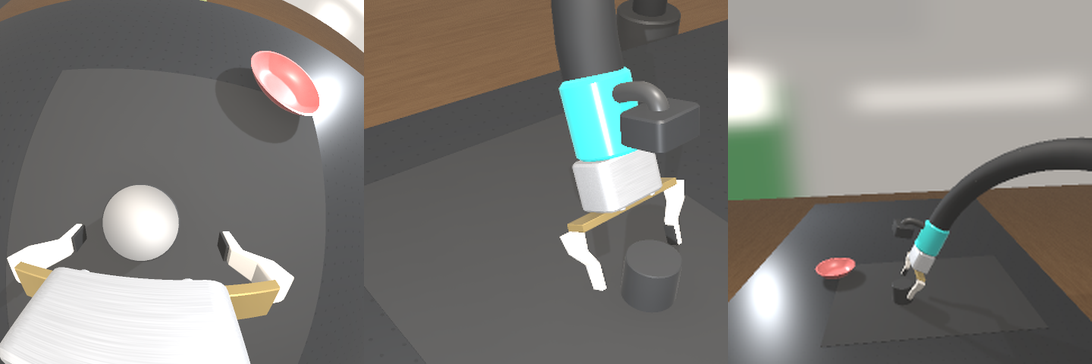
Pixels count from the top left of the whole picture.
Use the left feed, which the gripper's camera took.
(1) what is distance of the cylinder near <140, 222> to the camera
Solution: Roughly 4.0 in from the viewpoint.
(2) What's the camera's distance to the bowl near <286, 84>?
Solution: About 7.7 in.
(3) Is the separation between the spot at <4, 138> and the camera under 3 in? Reply YES or NO.
Solution: NO
(4) Depth reading at the spot at <14, 131>?
Solution: Approximately 5.6 in.
(5) For my depth test, please say which of the spot at <237, 123> and the spot at <215, 20> is the farther object.
Solution: The spot at <215, 20> is deeper.
(6) Could you estimate how far the spot at <189, 24> is from the camera?
Solution: Around 8.3 in.
